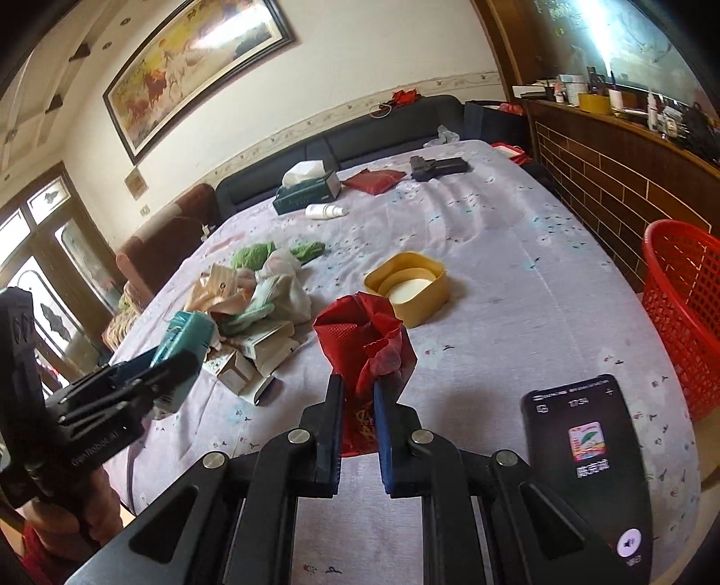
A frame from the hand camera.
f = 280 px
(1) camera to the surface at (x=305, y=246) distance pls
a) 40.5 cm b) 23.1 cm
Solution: a) 40.5 cm
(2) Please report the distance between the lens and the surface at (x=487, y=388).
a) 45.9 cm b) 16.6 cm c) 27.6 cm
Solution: b) 16.6 cm
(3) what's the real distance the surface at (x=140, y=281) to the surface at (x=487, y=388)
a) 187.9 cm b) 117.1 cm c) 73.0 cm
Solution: a) 187.9 cm
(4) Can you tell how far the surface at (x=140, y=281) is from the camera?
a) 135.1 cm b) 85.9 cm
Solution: a) 135.1 cm
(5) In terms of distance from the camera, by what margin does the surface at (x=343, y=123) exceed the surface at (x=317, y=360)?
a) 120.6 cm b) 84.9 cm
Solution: a) 120.6 cm
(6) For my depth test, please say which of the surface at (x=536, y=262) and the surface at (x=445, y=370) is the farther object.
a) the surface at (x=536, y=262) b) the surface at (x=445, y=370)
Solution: a) the surface at (x=536, y=262)
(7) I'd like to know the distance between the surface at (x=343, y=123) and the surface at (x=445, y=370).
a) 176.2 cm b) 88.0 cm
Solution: a) 176.2 cm
